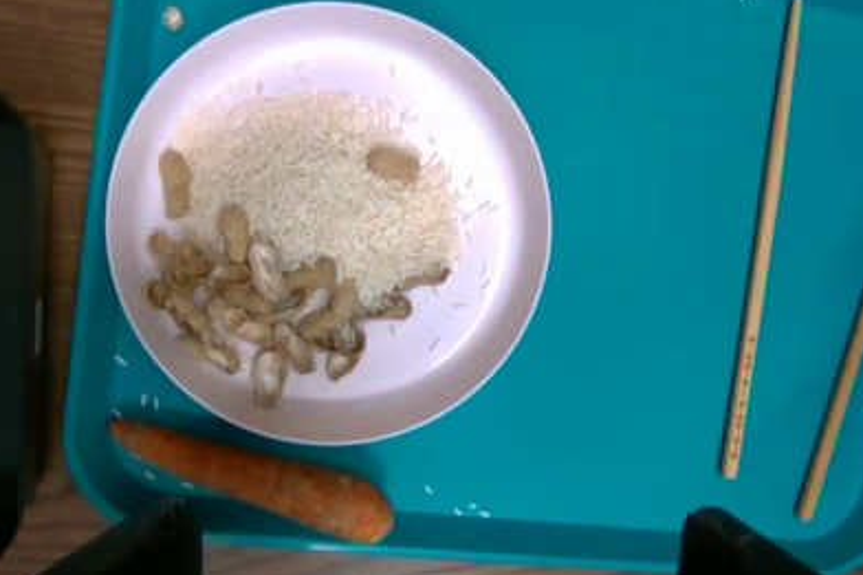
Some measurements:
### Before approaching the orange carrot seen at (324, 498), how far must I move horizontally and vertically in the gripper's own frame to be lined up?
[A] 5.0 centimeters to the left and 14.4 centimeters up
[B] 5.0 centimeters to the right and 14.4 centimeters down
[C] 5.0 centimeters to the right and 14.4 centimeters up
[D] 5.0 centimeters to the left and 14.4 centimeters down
D

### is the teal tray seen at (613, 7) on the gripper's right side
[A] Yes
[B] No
A

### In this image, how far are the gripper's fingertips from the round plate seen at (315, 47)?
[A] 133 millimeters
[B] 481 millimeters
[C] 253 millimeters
C

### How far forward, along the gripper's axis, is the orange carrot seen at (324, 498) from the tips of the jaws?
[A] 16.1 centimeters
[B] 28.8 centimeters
A

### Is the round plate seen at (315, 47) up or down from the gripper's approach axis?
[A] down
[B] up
B

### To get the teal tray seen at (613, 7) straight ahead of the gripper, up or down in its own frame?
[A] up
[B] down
A

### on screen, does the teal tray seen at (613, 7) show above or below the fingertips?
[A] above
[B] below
A

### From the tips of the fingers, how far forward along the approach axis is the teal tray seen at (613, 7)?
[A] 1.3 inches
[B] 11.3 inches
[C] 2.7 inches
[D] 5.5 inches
B

